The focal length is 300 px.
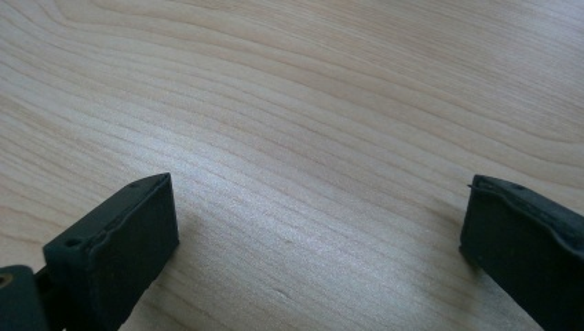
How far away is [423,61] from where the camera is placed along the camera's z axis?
5.23 inches

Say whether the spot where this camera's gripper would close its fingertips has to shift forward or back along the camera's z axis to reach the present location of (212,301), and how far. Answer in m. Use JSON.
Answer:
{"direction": "back", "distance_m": 0.020}

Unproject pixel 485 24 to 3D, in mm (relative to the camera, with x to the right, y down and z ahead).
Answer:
(93, -67, 142)

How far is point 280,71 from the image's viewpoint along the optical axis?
131 mm

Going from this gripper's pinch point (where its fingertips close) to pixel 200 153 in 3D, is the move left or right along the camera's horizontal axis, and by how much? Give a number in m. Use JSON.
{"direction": "left", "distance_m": 0.044}

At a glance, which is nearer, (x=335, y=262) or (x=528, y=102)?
(x=335, y=262)

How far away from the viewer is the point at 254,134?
118 mm

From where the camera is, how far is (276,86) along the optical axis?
128mm

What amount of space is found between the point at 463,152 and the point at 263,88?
8.3 cm

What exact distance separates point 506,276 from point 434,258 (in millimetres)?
27

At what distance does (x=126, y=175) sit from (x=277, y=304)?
72 mm

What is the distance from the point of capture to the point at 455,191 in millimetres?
107

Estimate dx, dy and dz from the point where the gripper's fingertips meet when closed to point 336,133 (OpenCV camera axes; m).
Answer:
(0.009, -0.019, 0.006)

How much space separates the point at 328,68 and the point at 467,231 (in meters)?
0.09

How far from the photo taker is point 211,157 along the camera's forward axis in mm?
114

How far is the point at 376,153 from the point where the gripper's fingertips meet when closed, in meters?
0.03

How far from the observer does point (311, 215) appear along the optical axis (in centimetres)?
10.4

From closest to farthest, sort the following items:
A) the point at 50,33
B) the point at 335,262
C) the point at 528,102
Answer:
the point at 335,262
the point at 528,102
the point at 50,33

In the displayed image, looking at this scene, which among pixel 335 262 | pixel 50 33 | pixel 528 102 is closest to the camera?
pixel 335 262

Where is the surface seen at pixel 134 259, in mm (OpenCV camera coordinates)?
(-36, 22, 68)

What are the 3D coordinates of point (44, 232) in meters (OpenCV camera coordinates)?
(-0.086, 0.023, 0.103)

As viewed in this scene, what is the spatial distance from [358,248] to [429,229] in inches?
1.00

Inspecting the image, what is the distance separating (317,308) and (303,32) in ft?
0.39

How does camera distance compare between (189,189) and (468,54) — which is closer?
(189,189)

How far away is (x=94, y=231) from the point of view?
0.193ft

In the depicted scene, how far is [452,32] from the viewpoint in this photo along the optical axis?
140 millimetres

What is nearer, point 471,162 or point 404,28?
point 471,162
